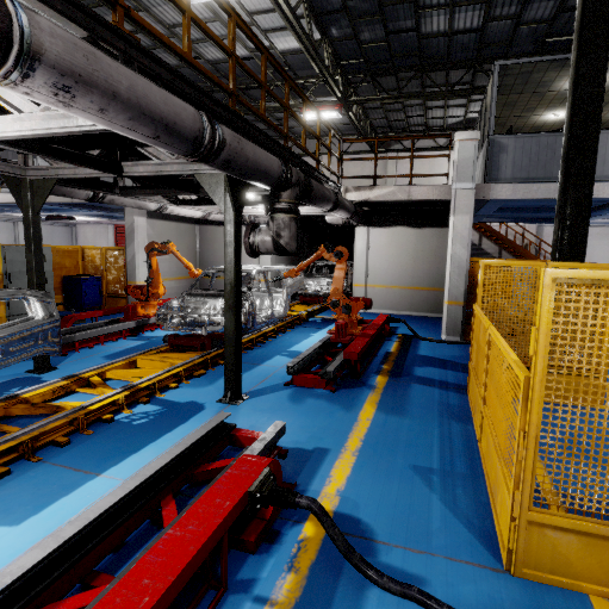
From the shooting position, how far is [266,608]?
2529 millimetres

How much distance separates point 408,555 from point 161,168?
5787 millimetres

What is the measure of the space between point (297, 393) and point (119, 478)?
2.89 metres

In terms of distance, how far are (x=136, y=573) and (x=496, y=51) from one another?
16.2 meters

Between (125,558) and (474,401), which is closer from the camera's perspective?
(125,558)

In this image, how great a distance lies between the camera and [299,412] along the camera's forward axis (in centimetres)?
552

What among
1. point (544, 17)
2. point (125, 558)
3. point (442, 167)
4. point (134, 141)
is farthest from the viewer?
point (442, 167)

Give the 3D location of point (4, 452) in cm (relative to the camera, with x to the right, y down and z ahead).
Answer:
(-315, 156, 424)

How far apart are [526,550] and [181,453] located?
3090 millimetres

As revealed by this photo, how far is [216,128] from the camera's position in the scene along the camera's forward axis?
4011 mm

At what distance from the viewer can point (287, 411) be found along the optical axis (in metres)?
5.56

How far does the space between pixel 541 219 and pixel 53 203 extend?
64.1 feet

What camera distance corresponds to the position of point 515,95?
11.1 meters

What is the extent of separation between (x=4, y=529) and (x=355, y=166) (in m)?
22.2

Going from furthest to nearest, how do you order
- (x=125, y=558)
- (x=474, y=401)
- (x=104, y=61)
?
(x=474, y=401) > (x=125, y=558) > (x=104, y=61)

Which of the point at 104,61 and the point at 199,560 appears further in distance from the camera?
the point at 104,61

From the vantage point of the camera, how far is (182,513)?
2.99 m

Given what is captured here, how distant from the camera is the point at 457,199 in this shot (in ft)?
31.7

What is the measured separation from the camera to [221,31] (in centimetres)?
1228

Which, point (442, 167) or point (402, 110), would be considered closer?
point (402, 110)

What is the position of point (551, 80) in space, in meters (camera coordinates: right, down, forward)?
(6.76, -6.12, 9.97)

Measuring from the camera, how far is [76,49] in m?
2.49

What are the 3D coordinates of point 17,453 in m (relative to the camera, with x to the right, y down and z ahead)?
(-3.05, 1.59, 4.28)
